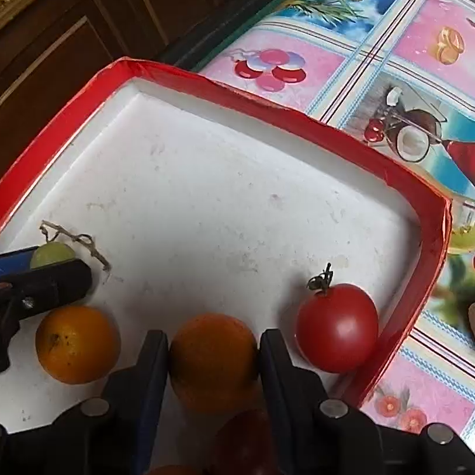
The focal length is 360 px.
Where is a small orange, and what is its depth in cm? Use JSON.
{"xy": [76, 342], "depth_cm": 12.9}
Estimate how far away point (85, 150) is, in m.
0.20
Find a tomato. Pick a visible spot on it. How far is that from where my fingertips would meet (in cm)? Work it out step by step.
Where the fingertips would meet: at (213, 350), depth ≈ 12.9 cm
Tomato: at (336, 323), depth ≈ 11.2 cm
Ahead = object depth - fingertip depth = 11.2 - 12.9 = -1.7 cm
Right of the fingertips ≈ 4.1 cm
Down from the fingertips ≈ -1.3 cm
Distance = √(ahead² + right² + down²) = √((-1.7)² + 4.1² + (-1.3)²) = 4.6 cm
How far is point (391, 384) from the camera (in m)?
0.12
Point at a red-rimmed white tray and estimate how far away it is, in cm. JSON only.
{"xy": [213, 197], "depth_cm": 17.0}
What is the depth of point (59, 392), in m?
0.15
